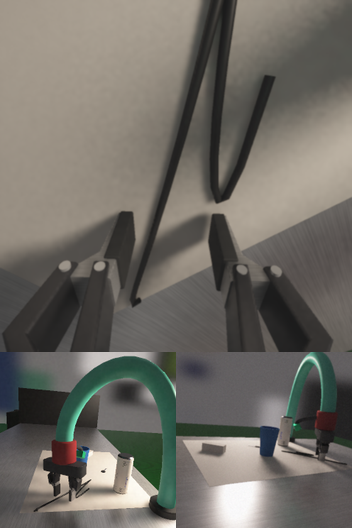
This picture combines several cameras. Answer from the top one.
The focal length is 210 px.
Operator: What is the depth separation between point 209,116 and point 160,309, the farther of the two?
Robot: 9.1 cm
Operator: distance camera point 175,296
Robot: 18.3 cm
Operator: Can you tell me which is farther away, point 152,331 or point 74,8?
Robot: point 152,331
